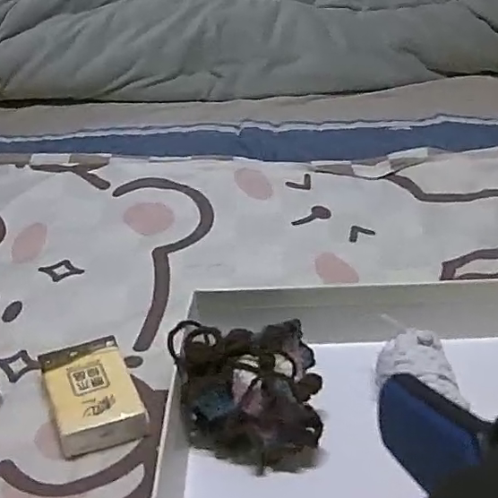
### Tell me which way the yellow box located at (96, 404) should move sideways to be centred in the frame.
right

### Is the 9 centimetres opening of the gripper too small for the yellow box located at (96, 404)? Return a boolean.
false

